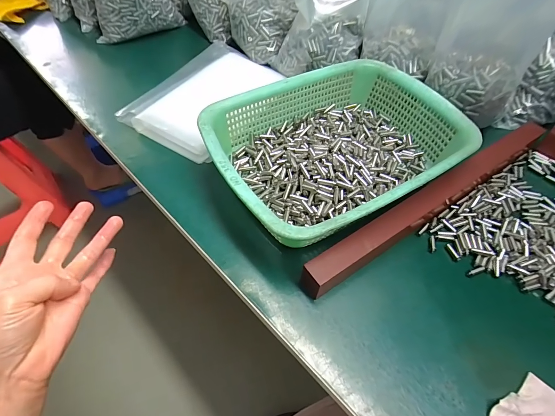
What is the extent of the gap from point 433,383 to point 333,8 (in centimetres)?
46.9

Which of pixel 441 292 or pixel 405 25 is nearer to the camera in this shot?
pixel 441 292

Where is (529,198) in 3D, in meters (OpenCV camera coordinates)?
(0.317, -0.012, 0.385)

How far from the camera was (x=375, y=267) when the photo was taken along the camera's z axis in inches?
13.29

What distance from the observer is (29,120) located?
0.951 m

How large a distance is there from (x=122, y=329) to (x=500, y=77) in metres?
1.154

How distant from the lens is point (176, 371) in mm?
990

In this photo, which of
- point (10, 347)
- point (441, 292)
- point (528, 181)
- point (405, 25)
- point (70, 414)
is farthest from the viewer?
point (70, 414)

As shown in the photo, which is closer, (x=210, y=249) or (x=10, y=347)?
(x=10, y=347)

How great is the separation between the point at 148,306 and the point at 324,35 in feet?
3.232

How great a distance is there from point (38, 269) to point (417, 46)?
0.540m

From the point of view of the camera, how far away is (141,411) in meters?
0.935

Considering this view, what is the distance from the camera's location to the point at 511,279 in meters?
0.322

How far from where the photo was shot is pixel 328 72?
422 mm

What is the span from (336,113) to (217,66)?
0.220 meters

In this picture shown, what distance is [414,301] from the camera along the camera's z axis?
0.315 meters

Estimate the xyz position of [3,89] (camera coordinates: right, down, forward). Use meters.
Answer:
(-0.785, -0.340, 0.879)

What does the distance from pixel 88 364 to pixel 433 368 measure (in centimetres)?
104.8

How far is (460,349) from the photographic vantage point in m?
0.286

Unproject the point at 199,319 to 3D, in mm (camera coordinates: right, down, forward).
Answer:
(-268, 385, 1052)

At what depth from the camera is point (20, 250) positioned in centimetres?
25.4

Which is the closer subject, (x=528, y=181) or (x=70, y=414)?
(x=528, y=181)

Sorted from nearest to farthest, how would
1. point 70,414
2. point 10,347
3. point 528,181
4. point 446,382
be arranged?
point 10,347
point 446,382
point 528,181
point 70,414
